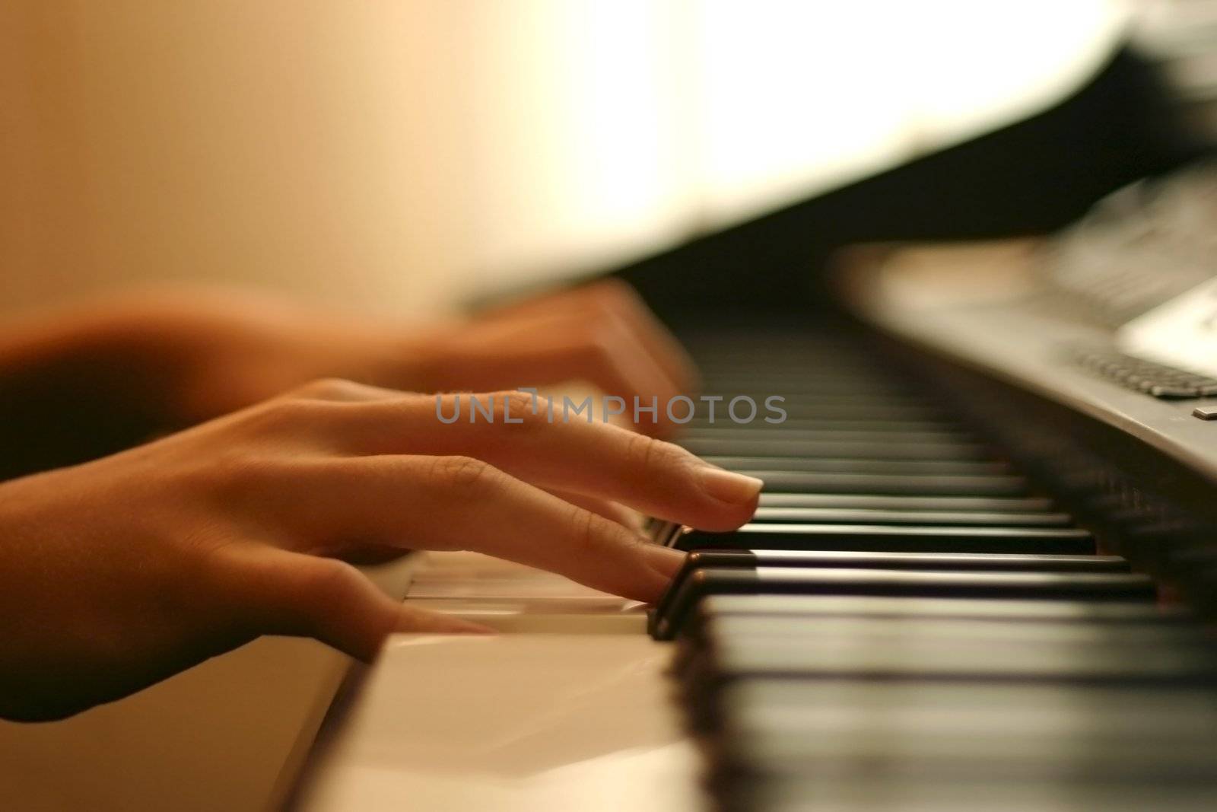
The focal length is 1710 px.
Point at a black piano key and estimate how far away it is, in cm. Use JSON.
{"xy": [930, 629], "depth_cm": 29.6}
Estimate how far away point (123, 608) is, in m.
0.338
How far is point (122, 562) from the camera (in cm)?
34.0
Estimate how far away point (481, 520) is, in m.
0.337
